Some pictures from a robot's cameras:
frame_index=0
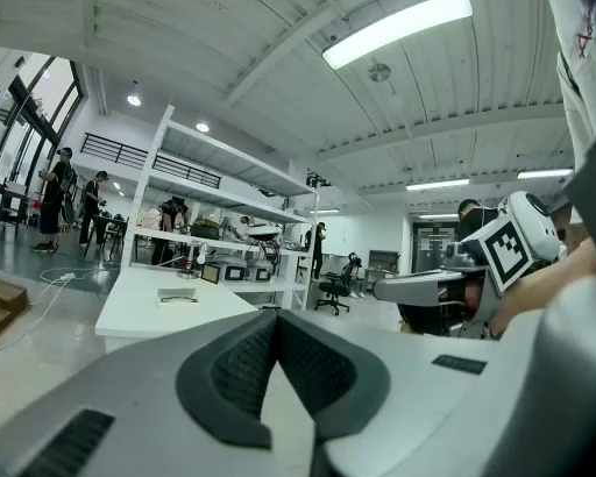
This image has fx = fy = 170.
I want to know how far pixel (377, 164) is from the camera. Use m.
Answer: 3.35
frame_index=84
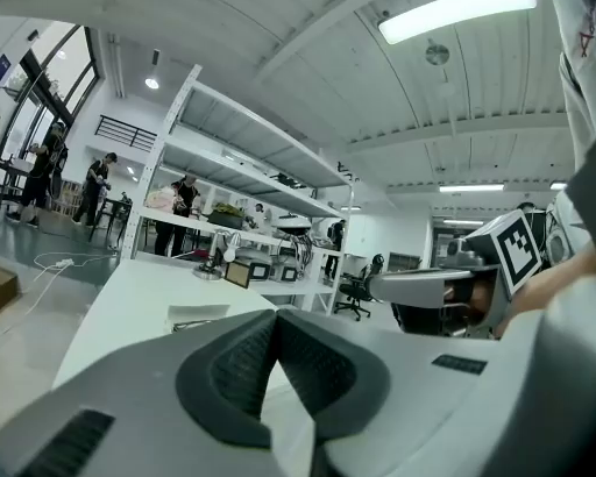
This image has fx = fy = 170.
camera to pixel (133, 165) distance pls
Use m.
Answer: 4.05
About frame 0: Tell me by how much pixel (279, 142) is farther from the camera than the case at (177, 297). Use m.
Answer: 1.94
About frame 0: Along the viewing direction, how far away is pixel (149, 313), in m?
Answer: 0.44
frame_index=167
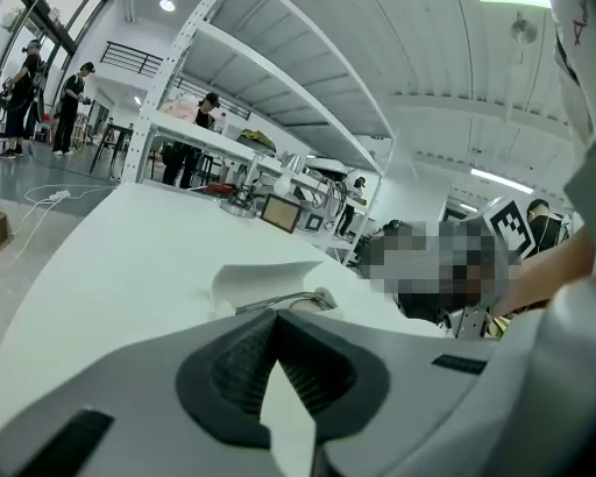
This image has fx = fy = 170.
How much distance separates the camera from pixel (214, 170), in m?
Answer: 4.73
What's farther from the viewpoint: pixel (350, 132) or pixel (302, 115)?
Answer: pixel (350, 132)
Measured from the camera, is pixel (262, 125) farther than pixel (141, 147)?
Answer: yes
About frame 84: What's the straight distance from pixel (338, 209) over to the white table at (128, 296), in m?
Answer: 1.80
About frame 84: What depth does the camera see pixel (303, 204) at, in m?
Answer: 1.68
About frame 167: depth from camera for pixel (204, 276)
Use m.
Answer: 0.22
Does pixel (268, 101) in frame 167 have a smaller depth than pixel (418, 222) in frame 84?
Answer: yes
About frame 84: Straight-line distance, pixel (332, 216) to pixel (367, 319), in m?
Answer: 2.02
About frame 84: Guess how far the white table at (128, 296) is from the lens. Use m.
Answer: 0.36
